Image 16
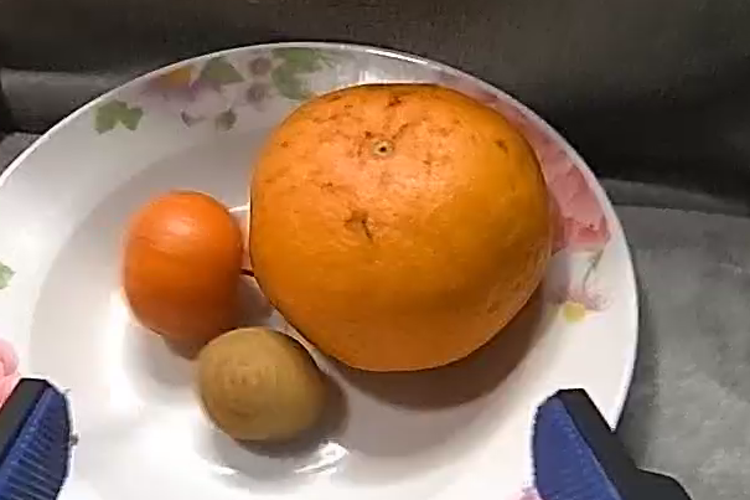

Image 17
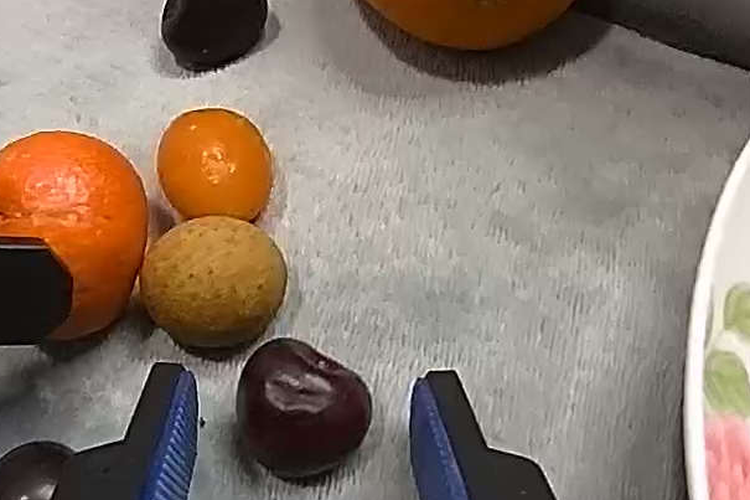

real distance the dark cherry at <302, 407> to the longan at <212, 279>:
0.029 meters.
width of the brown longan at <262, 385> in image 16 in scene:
0.027 meters.
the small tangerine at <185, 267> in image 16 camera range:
0.186 meters.
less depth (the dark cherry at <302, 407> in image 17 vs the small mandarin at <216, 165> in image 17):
The dark cherry.
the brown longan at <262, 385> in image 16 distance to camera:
0.166 meters.
